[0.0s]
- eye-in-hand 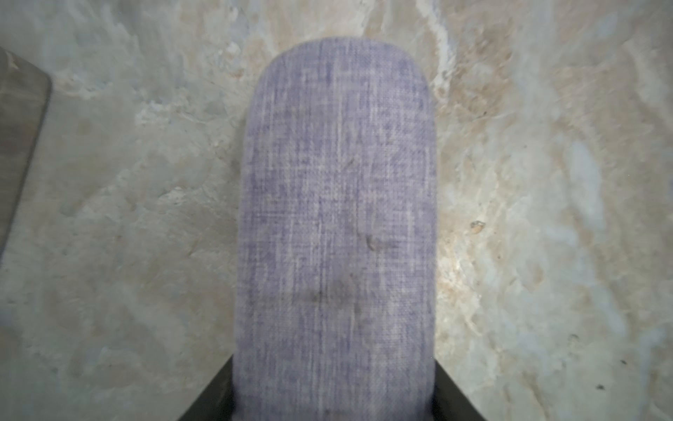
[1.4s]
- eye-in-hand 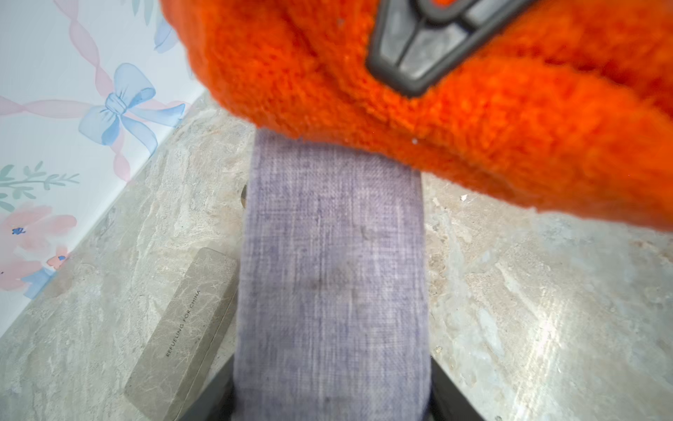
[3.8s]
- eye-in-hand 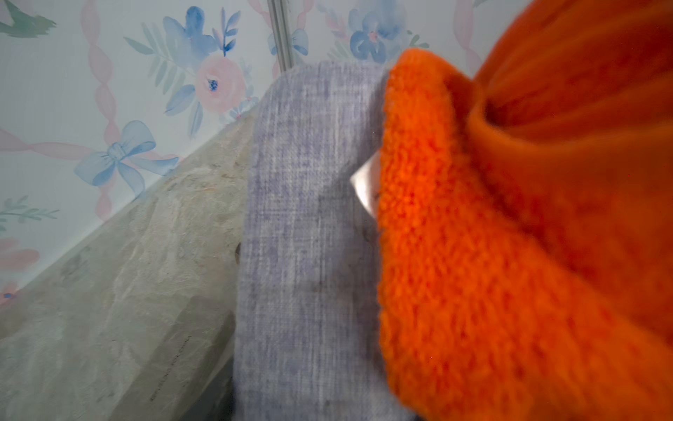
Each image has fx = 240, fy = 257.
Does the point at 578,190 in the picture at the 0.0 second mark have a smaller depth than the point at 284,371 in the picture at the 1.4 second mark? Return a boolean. False
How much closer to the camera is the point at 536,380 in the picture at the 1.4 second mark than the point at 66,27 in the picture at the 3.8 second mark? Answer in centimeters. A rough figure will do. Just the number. 16
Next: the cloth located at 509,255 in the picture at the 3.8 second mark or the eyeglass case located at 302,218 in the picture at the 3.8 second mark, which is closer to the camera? cloth
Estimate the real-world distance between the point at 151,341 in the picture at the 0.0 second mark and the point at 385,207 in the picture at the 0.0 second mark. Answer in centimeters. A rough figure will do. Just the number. 13
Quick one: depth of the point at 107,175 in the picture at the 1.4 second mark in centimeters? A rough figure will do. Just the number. 44
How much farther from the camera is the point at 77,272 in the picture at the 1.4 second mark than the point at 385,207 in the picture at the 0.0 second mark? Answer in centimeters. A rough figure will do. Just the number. 32
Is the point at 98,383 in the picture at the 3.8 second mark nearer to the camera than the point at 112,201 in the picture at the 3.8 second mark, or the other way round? point at 98,383 in the picture at the 3.8 second mark
